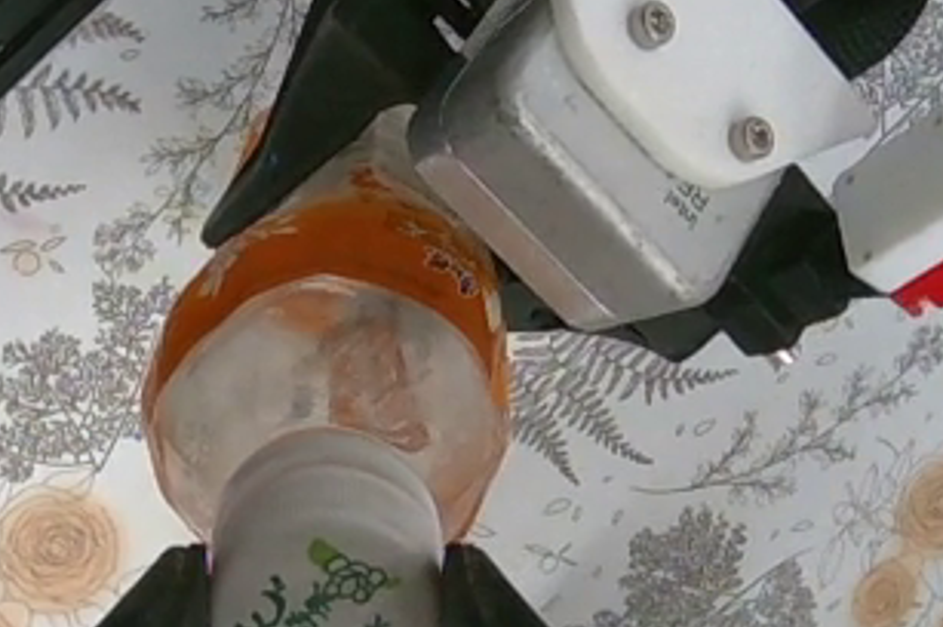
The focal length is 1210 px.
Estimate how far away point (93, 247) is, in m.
0.36
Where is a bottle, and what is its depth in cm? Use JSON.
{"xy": [327, 376], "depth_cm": 17.7}
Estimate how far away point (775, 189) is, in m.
0.16
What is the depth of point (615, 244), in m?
0.15
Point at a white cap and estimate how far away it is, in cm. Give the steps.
Position in the image: (327, 527)
Edges: (213, 568), (437, 568)
Span in pixels = 437 − 213 = 224 px
Real span ≈ 2.7 cm
Depth = focal length × real span / span in pixels = 1210 × 2.7 / 224 = 14.6 cm
